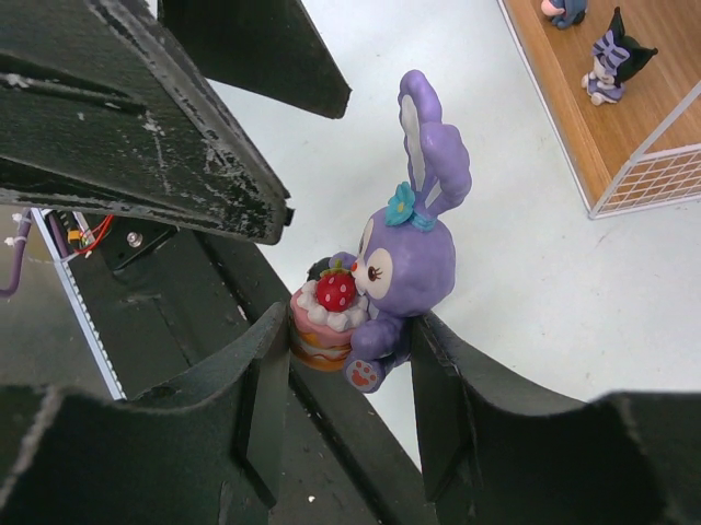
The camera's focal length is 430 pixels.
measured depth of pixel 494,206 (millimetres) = 359
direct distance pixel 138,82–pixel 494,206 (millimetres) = 325
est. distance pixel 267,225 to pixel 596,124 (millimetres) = 361
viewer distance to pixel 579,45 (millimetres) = 386
